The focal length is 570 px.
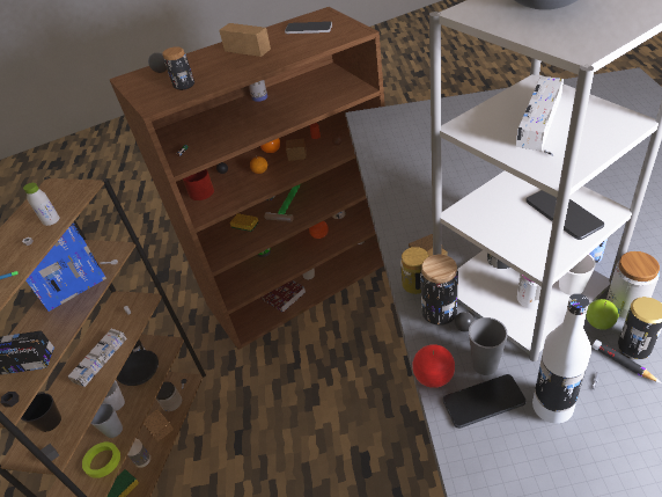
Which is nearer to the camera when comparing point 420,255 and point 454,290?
point 454,290

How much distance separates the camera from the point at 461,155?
166.2 centimetres

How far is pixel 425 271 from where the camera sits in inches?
44.84

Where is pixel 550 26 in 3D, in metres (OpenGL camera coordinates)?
(0.319, 0.323, -0.799)

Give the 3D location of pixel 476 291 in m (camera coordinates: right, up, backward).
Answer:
(0.328, -0.097, -1.258)

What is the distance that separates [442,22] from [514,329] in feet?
2.089

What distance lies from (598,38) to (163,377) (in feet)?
5.828

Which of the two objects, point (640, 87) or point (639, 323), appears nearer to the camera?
point (639, 323)

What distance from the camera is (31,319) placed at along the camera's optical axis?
1.671 metres

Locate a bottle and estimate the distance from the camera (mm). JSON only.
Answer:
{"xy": [563, 364], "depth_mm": 896}

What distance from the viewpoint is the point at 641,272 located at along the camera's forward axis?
1076mm

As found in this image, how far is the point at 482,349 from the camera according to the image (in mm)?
1044

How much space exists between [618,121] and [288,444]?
1.589 meters

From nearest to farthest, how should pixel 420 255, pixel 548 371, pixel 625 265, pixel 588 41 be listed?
pixel 588 41
pixel 548 371
pixel 625 265
pixel 420 255

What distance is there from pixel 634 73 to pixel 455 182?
2.902 feet

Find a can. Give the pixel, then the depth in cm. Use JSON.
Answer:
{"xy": [641, 327], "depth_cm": 102.0}

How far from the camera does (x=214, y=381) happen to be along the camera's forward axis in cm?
231.9

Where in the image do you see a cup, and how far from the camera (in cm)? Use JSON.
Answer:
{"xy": [486, 336], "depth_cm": 111.4}

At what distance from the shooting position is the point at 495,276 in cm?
128.2

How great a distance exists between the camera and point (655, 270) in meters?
1.075
